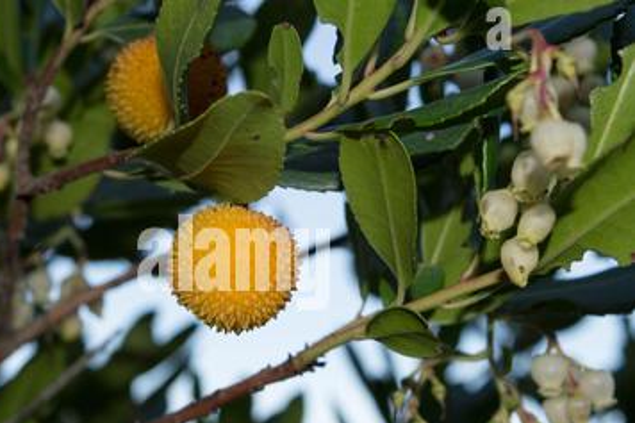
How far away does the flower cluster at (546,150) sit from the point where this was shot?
~309 mm.
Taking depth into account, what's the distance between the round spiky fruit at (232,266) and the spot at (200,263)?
~6 mm.
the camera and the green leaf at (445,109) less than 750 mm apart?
Yes.
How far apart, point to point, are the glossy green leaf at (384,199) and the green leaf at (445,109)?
~21 mm.
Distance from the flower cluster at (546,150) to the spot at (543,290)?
~75 mm.
